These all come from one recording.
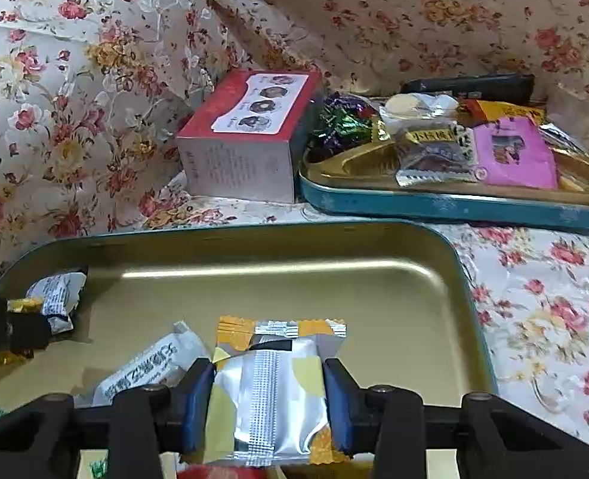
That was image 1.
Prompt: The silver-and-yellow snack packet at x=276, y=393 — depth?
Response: 0.124 m.

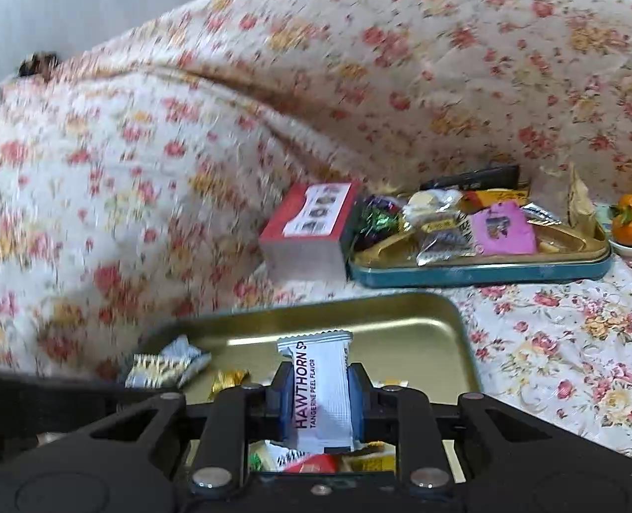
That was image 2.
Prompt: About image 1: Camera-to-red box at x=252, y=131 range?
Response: 0.349 m.

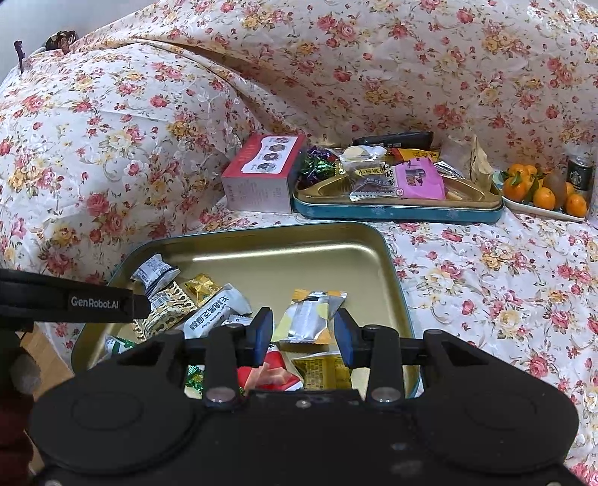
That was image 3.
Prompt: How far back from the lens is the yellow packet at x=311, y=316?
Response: 0.232 m.

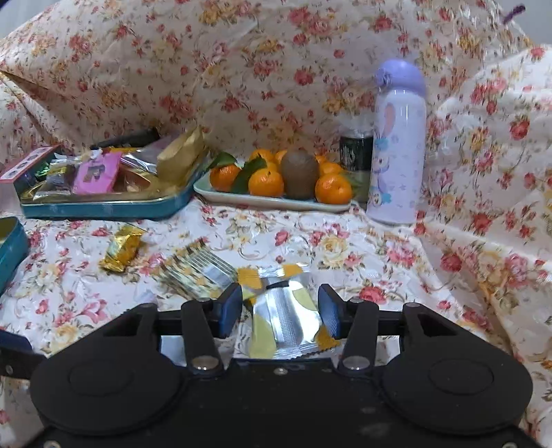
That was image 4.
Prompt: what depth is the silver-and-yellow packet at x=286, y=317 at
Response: 0.126 m.

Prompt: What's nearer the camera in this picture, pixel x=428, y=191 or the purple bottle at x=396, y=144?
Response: The purple bottle at x=396, y=144.

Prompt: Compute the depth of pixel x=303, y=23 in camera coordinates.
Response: 0.257 m.

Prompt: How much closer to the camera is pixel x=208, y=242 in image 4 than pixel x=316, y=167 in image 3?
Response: 0.157 m.

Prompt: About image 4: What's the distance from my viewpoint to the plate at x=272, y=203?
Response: 0.282 m.

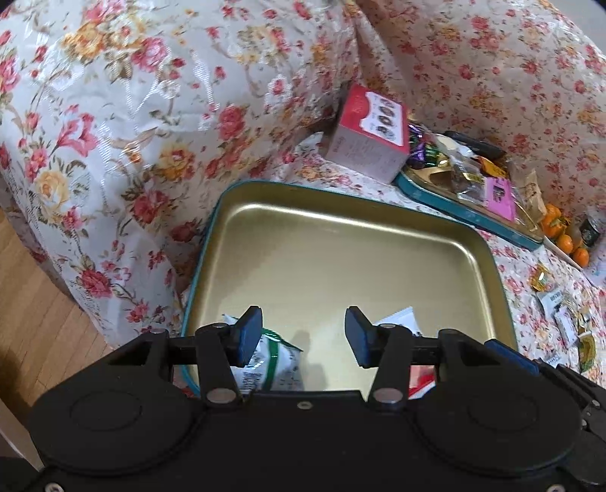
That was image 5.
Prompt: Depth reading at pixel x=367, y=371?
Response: 0.216 m.

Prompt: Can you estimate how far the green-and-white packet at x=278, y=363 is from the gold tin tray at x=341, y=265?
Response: 0.130 m.

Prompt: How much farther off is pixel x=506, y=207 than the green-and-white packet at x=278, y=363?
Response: 0.191 m.

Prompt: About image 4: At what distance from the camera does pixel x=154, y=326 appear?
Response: 0.070 m.

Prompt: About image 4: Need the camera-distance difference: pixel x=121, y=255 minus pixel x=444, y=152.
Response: -0.071 m.

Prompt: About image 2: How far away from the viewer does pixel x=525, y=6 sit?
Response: 0.304 m.

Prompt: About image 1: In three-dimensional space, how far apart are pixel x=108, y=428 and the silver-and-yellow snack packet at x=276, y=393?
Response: 0.056 m.

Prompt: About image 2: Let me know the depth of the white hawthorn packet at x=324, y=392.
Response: 0.124 m.

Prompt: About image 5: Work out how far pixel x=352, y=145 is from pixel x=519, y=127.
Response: 0.344 m.

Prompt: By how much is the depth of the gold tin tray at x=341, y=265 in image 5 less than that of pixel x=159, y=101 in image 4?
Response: 0.069 m.

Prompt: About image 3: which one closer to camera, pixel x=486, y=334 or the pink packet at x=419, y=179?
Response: Pixel x=486, y=334.

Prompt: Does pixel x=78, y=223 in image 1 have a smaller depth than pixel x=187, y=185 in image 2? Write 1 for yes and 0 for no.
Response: 1

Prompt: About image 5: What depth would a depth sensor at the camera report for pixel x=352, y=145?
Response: 0.341 m.

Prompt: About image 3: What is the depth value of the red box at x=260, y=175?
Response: 0.372 m.

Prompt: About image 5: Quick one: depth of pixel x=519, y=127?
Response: 0.371 m.

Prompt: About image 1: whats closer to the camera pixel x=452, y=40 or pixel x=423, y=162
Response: Pixel x=423, y=162.

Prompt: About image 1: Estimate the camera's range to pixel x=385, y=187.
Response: 0.324 m.

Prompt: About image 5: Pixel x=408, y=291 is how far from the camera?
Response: 0.273 m.

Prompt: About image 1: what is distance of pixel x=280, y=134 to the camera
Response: 0.342 m.

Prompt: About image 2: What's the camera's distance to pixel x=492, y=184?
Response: 0.452 m.

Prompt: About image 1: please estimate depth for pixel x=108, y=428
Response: 0.079 m.

